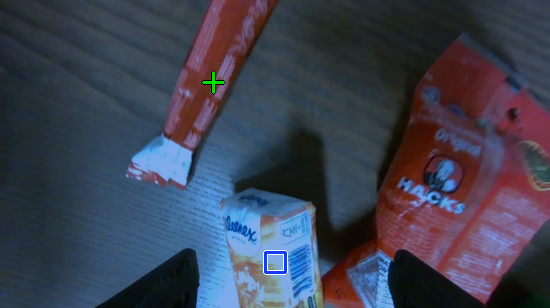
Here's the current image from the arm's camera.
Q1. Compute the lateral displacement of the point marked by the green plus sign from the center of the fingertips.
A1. 4.1 centimetres left

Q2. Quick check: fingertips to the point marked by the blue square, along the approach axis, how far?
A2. 2.9 centimetres

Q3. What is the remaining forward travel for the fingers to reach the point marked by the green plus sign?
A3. 8.7 centimetres

